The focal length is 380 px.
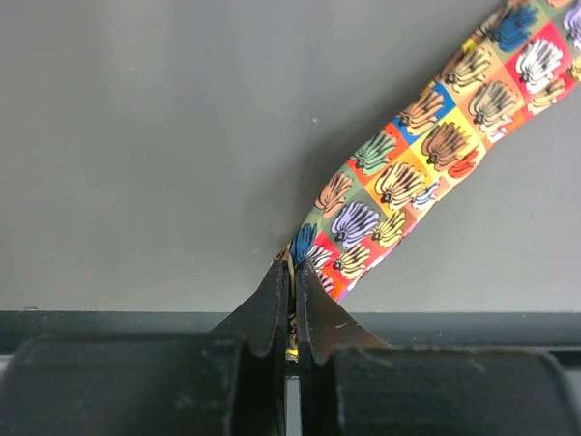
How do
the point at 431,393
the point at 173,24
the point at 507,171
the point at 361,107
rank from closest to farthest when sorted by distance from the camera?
1. the point at 431,393
2. the point at 173,24
3. the point at 361,107
4. the point at 507,171

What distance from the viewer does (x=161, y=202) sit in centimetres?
15.8

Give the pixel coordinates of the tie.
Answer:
[402,182]

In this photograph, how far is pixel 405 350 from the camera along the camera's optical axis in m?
0.033

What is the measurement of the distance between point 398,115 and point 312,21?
47 mm

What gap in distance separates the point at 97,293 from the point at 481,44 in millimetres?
187

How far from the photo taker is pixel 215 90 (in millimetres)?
145

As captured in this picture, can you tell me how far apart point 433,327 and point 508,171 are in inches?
3.51

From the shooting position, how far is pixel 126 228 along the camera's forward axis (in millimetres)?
160

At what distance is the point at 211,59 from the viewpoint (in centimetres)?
14.1

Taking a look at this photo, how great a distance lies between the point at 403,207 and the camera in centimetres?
14.6

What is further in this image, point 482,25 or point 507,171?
point 507,171

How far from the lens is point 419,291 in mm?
193

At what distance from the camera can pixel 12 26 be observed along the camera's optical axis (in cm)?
12.8

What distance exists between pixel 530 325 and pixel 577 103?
0.404 feet

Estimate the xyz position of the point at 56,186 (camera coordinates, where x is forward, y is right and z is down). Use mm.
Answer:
(149, -94, -13)

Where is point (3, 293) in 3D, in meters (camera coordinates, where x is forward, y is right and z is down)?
(0.162, -0.125, 0.033)

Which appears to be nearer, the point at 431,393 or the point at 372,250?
the point at 431,393
